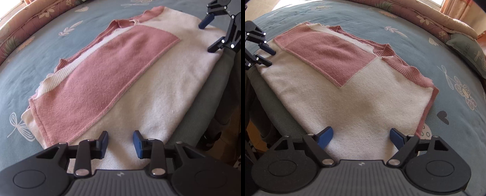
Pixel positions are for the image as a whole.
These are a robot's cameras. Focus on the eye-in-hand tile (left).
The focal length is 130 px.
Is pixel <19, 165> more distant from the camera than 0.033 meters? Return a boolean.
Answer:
true
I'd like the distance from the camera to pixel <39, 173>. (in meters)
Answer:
I'd estimate 0.049 meters.
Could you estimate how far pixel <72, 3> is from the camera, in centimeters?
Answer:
Estimated at 69.7 centimeters.
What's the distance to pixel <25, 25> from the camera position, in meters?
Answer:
Somewhere near 0.569 meters.
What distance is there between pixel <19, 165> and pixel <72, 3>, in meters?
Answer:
Just about 1.011 meters.
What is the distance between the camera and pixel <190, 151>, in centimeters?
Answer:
About 7.6 centimeters from the camera.
